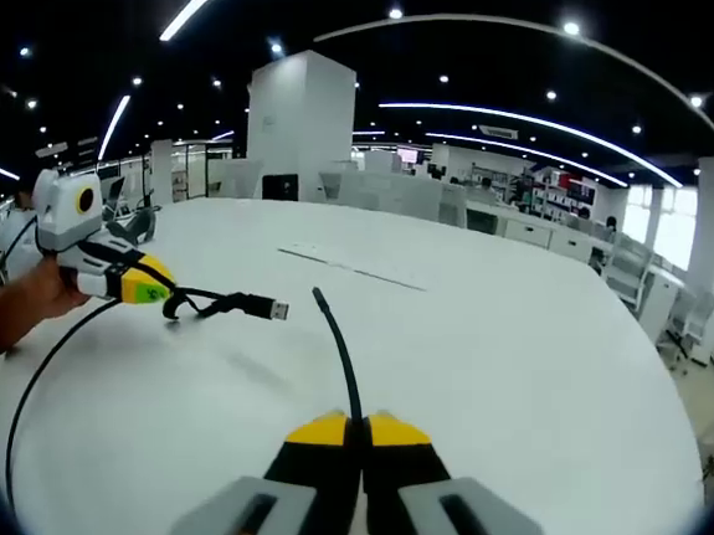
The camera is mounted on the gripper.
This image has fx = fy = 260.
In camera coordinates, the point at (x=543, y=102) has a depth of 2.84 m.
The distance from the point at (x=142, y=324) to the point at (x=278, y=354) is 0.18 m.
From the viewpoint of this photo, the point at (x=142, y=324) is 0.22 m away.
